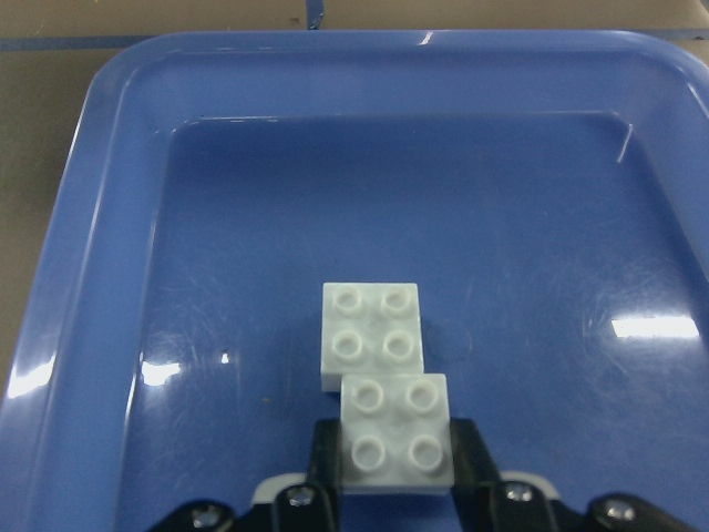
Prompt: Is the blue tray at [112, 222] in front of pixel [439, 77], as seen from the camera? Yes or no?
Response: Yes

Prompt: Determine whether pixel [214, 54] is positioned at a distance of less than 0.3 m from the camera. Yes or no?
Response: Yes

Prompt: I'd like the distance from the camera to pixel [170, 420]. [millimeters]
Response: 165 mm

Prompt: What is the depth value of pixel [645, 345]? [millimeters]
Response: 185 mm

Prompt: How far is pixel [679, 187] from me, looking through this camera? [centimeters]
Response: 22 cm

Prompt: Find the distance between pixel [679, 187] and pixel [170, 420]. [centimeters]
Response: 22 cm

